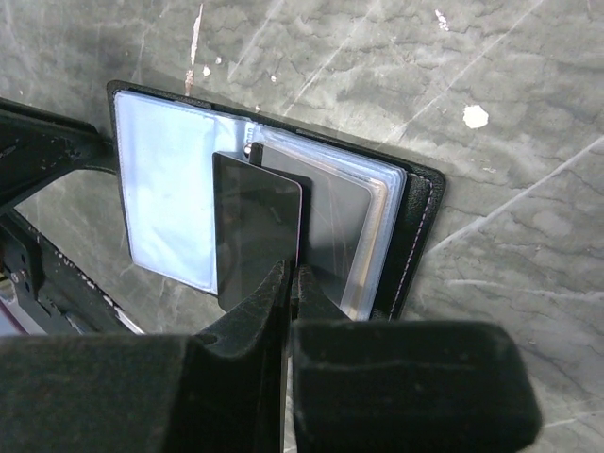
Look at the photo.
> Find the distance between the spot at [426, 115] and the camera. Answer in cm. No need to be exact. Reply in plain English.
The camera is 12 centimetres from the spot at [426, 115].
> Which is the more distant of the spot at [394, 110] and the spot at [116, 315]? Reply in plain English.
The spot at [116, 315] sits farther back.
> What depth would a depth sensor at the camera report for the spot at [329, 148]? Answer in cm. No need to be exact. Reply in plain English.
It's about 14 centimetres away.
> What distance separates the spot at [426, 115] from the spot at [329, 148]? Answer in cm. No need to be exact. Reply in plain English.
~4 centimetres
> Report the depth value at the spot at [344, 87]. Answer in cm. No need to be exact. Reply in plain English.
It's roughly 13 centimetres from the lens.
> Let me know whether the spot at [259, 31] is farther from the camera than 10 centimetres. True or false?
true
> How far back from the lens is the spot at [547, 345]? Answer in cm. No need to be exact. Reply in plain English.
Estimated at 12 centimetres.
